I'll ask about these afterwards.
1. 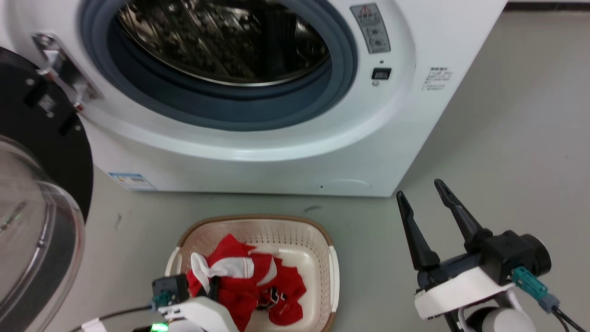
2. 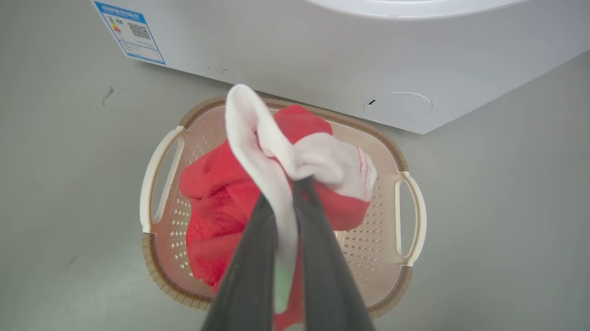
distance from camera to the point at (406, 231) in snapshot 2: 17.5 inches
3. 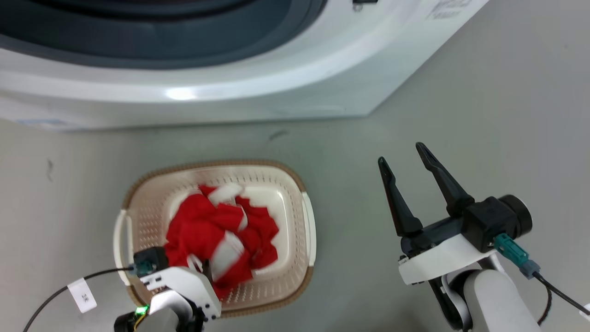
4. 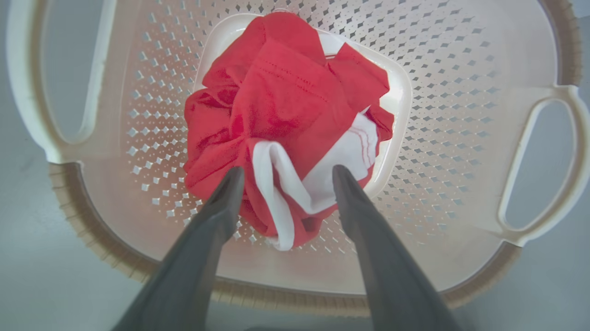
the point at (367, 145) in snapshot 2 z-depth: 13.3 inches
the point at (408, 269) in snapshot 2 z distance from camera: 10.4 inches
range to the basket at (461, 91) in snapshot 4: 9.0 inches
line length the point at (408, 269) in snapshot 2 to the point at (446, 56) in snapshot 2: 10.8 inches
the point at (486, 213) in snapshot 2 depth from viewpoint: 19.8 inches
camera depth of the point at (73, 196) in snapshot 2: 14.2 inches
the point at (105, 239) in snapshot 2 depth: 14.0 inches
